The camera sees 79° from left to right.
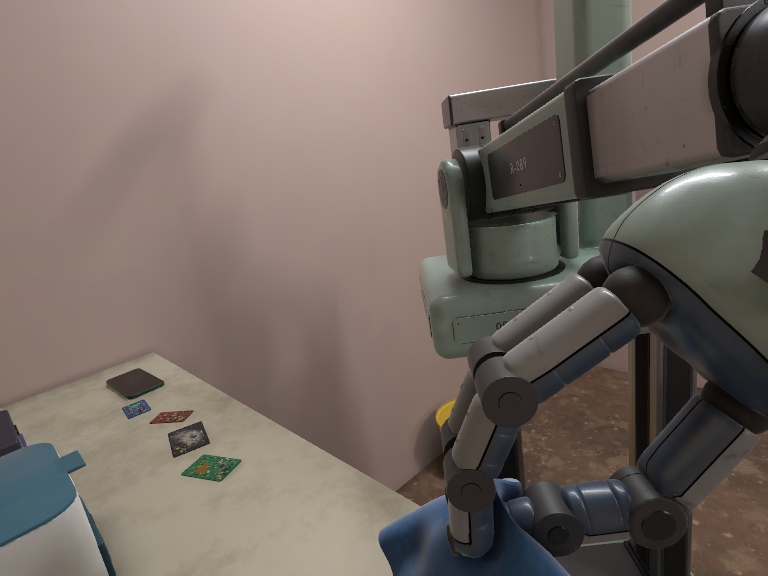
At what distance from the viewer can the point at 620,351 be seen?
2.466m

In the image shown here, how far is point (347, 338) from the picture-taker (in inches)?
63.36

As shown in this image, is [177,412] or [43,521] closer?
[43,521]

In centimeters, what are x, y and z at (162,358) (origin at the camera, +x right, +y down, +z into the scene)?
(-53.2, 16.9, 111.1)

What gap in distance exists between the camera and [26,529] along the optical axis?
39.6 centimetres

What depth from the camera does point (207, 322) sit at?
49.57 inches

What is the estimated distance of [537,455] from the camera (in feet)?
6.359

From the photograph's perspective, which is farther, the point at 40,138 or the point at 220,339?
the point at 220,339

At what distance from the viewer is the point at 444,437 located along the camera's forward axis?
0.590 feet

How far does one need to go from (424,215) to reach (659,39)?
1.266 m

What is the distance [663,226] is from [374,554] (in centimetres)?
44.5

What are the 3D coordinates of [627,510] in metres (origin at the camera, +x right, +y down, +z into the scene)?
(0.086, 0.078, 0.162)

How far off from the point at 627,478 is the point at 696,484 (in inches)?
0.90

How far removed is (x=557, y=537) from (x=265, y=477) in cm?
52.1

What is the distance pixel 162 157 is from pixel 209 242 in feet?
0.778

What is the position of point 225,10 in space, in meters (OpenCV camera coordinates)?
(-0.417, -0.729, 1.216)

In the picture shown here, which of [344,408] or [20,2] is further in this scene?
[344,408]

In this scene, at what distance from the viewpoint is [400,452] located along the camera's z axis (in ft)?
6.092

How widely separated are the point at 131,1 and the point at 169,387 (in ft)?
2.899

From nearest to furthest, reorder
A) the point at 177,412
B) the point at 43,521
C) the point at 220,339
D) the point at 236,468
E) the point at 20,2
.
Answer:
the point at 43,521
the point at 236,468
the point at 177,412
the point at 20,2
the point at 220,339

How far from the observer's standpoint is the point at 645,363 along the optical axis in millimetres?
945

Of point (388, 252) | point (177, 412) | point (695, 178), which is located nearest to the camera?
point (695, 178)

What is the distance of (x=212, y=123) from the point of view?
121.9 centimetres
